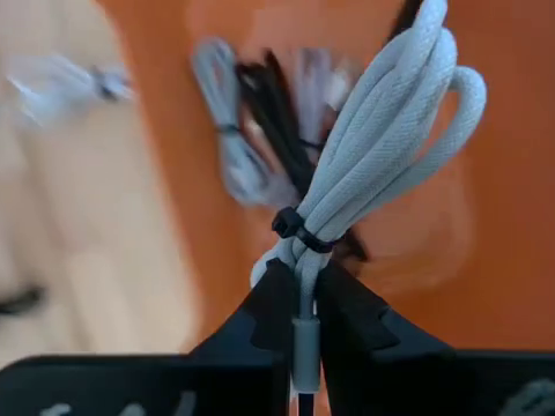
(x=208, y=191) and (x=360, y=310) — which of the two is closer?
(x=360, y=310)

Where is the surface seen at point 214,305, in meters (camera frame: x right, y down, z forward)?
(-0.037, 0.058, 0.221)

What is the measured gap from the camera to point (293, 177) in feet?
0.794

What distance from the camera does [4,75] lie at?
0.284 metres

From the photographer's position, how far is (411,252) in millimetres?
253

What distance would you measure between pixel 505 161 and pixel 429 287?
0.092 m

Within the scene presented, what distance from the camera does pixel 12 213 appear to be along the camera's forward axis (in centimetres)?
30.3

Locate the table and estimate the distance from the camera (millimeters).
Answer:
(39, 231), 301 millimeters

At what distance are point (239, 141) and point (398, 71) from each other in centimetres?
16.2

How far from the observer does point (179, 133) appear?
0.223 metres

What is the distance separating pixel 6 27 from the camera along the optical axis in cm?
27.7

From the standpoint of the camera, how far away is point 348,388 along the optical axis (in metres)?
0.073

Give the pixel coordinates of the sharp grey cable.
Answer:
(387, 150)

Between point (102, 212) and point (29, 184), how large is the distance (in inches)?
2.64

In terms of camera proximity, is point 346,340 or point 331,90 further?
point 331,90

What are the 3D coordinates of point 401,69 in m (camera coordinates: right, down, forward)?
(0.028, -0.031, 0.086)

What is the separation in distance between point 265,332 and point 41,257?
310 mm

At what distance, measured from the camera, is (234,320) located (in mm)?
69

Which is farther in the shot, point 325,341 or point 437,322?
point 437,322
